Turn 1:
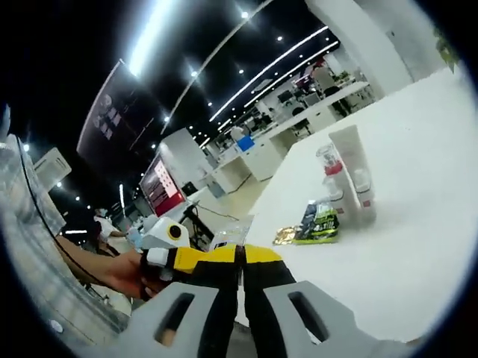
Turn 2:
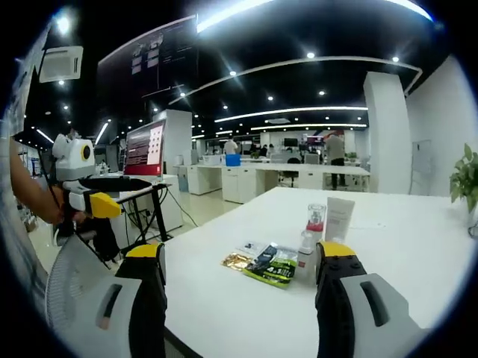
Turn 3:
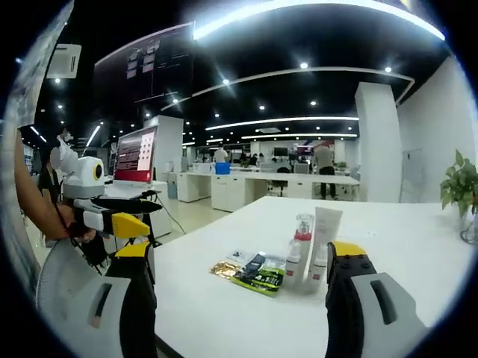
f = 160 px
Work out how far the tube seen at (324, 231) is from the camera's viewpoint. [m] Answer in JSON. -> {"value_m": 0.27}
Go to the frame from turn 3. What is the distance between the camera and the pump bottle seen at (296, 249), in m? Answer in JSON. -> {"value_m": 0.27}
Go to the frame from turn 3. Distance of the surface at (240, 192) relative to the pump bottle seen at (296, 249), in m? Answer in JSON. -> {"value_m": 2.61}
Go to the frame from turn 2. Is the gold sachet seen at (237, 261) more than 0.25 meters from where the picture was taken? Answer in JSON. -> {"value": true}
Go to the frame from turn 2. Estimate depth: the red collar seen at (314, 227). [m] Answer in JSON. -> {"value_m": 0.28}
